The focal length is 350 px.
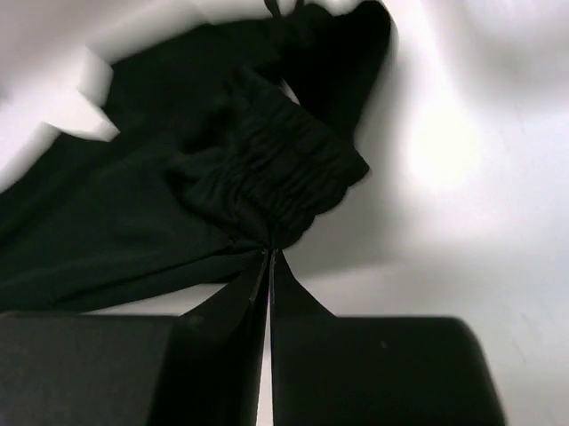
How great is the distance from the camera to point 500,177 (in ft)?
0.994

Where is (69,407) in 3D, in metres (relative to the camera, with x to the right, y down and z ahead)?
(-0.018, 0.016, 0.029)

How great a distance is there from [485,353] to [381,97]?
256 millimetres

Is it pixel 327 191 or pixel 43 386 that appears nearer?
pixel 43 386

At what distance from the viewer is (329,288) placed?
0.357m

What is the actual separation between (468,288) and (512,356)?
6.4cm

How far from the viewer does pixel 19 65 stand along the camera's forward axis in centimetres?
58.3

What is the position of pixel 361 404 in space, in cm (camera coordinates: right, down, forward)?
(0.7, 1.6, 3.0)

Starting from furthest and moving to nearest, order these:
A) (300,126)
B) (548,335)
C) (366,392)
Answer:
(548,335) > (300,126) > (366,392)

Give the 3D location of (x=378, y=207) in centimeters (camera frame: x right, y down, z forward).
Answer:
(9.2, -1.1, 34.3)

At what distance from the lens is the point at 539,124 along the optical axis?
0.294 m

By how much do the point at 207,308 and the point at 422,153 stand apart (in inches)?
11.70

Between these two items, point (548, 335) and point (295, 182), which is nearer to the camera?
point (295, 182)

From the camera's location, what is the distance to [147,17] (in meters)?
0.472

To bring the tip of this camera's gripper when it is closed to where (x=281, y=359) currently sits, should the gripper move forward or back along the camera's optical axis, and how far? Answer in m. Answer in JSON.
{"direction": "back", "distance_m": 0.117}

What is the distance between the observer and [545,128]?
0.959 ft

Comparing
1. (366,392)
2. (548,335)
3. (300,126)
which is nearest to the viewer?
(366,392)

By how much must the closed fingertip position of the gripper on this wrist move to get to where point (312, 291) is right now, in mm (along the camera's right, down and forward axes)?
(35, 60, 215)

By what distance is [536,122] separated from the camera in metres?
0.295

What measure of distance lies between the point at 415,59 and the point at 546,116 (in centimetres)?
12.5

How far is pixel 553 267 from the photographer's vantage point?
11.22 inches

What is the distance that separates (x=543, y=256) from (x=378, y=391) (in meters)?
0.332

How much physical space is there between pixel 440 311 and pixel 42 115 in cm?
63.3

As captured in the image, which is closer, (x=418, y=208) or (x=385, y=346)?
(x=385, y=346)

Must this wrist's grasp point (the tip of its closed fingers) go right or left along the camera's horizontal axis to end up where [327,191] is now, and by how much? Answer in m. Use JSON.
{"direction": "right", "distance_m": 0.035}

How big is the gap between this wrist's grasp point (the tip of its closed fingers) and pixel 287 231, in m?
0.083

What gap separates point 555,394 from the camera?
281 millimetres
